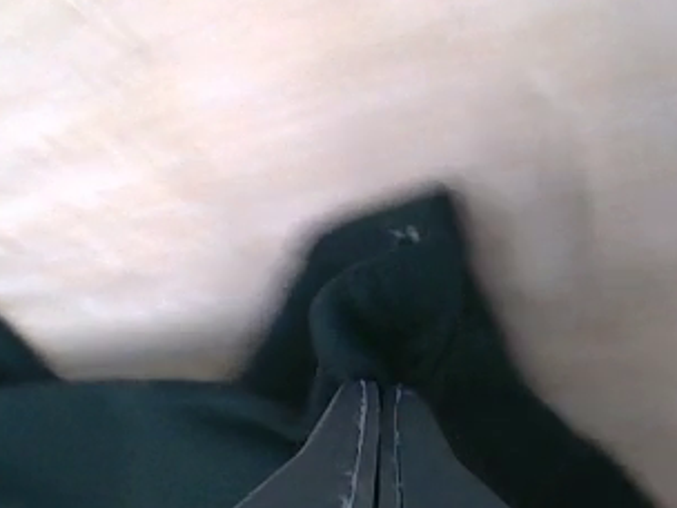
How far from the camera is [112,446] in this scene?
272mm

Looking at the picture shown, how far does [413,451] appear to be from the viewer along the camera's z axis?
4.12 inches

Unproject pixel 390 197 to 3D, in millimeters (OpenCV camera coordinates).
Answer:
(13, -14, 216)

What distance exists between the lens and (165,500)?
0.260 metres

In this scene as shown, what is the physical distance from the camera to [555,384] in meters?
0.196

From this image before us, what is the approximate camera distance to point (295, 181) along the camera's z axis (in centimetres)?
23.4

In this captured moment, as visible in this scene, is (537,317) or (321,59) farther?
(321,59)

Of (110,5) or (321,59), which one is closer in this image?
(321,59)

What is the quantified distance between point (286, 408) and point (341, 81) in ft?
0.290

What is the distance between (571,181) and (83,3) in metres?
0.166

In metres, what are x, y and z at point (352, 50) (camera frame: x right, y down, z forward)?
(0.004, -0.050, 0.217)

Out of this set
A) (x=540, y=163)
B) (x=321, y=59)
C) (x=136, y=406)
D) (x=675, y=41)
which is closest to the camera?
(x=675, y=41)

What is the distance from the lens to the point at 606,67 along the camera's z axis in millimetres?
180

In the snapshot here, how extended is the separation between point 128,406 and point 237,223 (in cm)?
6.8

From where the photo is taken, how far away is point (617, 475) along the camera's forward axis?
18.8 cm

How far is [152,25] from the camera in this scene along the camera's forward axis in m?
0.258

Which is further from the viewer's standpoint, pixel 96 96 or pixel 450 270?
pixel 96 96

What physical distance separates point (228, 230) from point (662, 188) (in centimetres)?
12.4

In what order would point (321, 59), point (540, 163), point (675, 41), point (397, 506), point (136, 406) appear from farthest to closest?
1. point (136, 406)
2. point (321, 59)
3. point (540, 163)
4. point (675, 41)
5. point (397, 506)

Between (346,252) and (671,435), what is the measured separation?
8.9 centimetres

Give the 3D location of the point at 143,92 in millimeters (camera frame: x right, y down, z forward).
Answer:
(-57, -47, 264)

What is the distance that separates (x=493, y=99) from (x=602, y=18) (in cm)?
3.0

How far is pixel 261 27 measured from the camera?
23.4 cm
